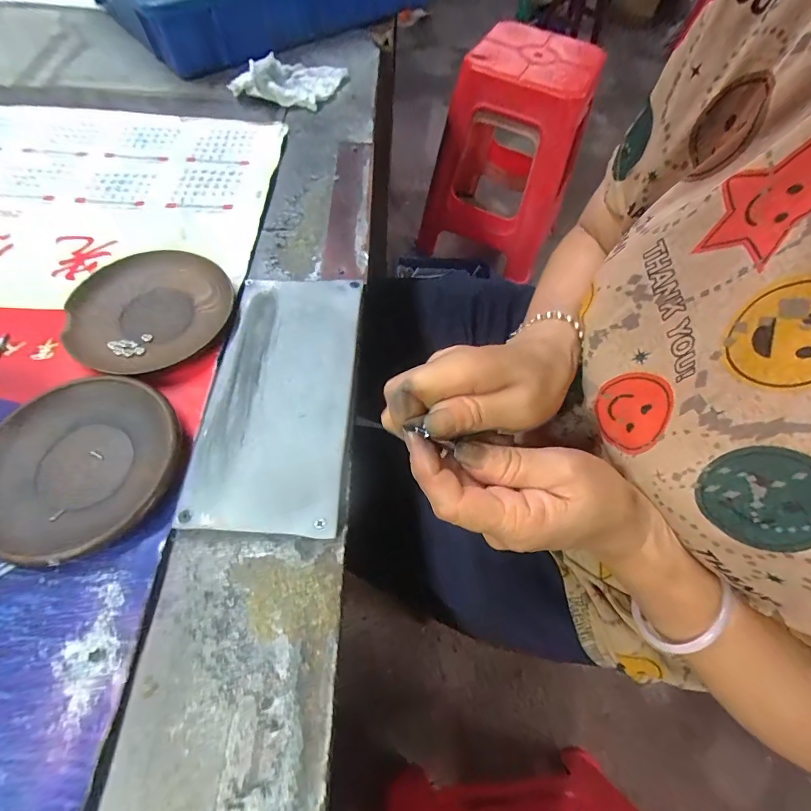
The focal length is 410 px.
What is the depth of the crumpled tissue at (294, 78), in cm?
45.8
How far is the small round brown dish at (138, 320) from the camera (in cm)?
30.9
